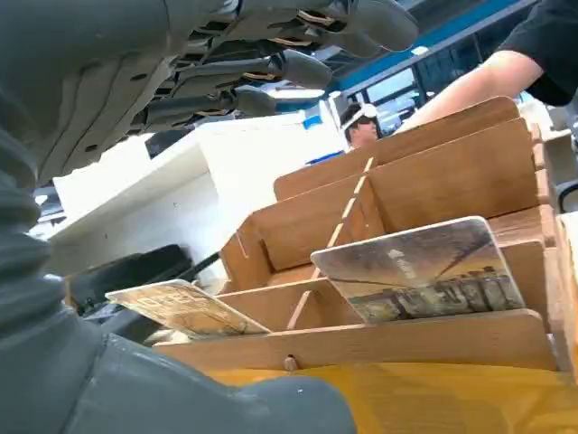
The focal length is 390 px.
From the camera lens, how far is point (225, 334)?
173 mm

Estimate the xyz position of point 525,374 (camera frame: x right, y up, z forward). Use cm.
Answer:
(6.6, -4.4, 10.1)

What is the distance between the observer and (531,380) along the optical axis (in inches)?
3.97

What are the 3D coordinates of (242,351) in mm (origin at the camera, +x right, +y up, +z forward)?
(-19, -57, 166)

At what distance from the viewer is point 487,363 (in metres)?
0.108

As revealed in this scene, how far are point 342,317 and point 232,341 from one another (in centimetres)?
4.8

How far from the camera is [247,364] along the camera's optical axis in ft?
0.548

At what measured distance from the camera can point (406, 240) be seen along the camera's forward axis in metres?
0.099

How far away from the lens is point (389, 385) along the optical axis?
0.419 feet

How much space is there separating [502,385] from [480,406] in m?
0.011

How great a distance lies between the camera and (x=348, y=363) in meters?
0.138

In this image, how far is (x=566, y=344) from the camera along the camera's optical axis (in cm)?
9.2

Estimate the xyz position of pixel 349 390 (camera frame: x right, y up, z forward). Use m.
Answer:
(0.022, -0.063, 0.138)

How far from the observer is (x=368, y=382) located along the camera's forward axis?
0.133 m
